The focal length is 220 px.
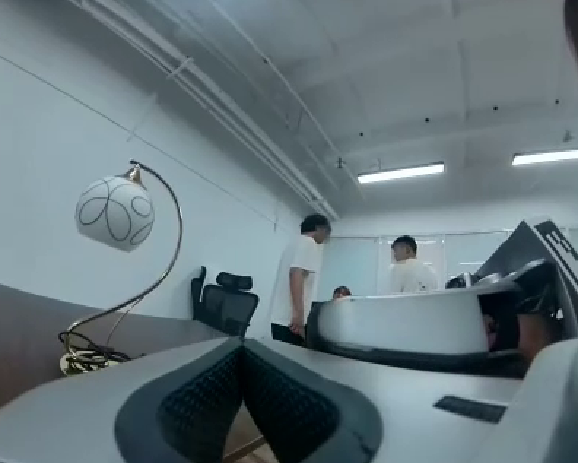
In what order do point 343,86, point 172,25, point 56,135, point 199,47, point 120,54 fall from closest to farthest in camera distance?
1. point 56,135
2. point 120,54
3. point 172,25
4. point 199,47
5. point 343,86

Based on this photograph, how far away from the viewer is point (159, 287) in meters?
1.832

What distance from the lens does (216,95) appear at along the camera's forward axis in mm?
1841

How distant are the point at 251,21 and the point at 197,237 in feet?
8.394

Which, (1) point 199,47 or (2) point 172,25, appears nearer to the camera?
(2) point 172,25

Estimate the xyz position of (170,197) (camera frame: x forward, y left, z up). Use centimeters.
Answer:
(195.8, 117.3, 33.5)

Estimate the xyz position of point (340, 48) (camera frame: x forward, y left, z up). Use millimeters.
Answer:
(2188, -709, 2148)

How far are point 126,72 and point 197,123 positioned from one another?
0.974 m

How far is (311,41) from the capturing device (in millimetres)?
2122

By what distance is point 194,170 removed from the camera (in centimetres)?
222.9

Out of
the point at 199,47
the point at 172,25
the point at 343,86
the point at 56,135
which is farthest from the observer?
the point at 343,86

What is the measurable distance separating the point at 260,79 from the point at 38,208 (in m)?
2.920

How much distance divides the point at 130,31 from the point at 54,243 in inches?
73.29

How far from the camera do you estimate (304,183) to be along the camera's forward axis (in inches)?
128.75

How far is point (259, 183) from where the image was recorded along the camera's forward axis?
3194 millimetres

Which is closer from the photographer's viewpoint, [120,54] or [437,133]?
[120,54]

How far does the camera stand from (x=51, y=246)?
1.050 metres

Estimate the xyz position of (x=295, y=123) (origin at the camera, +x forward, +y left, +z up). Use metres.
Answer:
(3.292, -0.146, 1.705)

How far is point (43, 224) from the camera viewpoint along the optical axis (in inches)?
39.12

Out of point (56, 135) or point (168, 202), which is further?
point (168, 202)

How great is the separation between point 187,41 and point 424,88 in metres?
3.053

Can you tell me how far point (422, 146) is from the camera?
10.987ft

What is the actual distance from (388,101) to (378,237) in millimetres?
2243
